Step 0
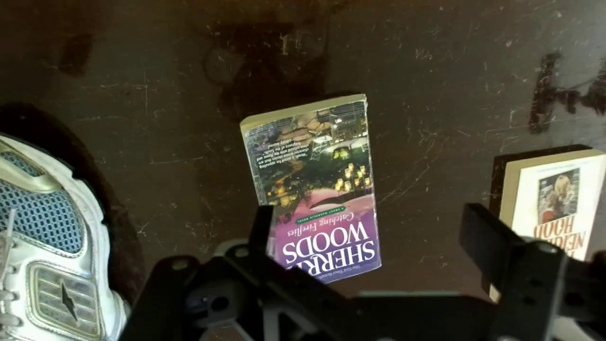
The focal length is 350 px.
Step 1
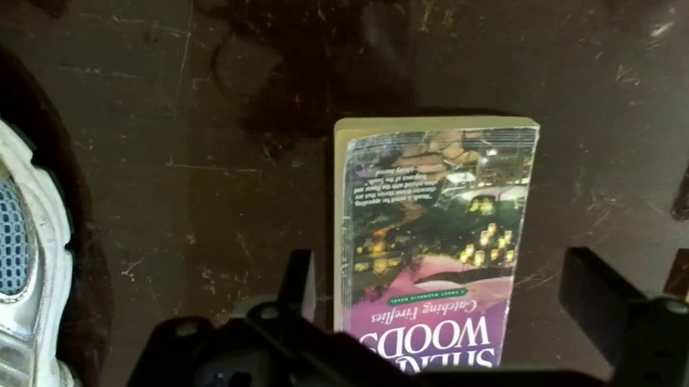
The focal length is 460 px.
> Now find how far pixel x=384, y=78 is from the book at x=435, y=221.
About 7.8 cm
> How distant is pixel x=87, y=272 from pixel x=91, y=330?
About 3.8 cm
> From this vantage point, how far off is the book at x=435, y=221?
About 23.3 cm
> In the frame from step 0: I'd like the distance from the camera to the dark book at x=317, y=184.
About 29.5 cm
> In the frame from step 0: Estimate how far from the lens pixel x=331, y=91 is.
About 30.4 cm
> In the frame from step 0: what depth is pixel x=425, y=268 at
About 39.5 cm
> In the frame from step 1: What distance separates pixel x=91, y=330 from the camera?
About 26.9 cm
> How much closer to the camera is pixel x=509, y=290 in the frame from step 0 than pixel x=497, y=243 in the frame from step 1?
15.8 cm
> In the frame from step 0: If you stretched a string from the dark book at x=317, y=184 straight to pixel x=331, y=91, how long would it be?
About 8.3 cm
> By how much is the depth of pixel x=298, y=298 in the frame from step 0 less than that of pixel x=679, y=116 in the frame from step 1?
18.4 cm
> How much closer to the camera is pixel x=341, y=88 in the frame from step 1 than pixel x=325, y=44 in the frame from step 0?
5.0 cm
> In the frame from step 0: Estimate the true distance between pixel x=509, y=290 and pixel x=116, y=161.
About 30.1 cm
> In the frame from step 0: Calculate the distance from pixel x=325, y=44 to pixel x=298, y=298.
About 24.7 cm
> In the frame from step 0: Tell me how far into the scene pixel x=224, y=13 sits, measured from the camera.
About 27.0 cm
